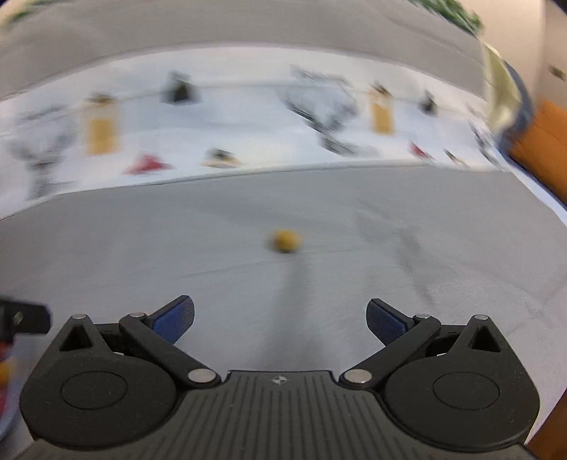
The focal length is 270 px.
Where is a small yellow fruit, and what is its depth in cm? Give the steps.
Pixel: (285, 241)
Opposite edges: (286, 229), (286, 253)
Span in pixels = 253 − 229 = 24 px
Physical span ≈ 2.6 cm
Distance = focal length × physical span ÷ span in pixels = 270 × 2.6 ÷ 24 = 29.2 cm
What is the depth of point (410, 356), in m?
0.064
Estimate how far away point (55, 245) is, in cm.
26.7
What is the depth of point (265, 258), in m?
0.291
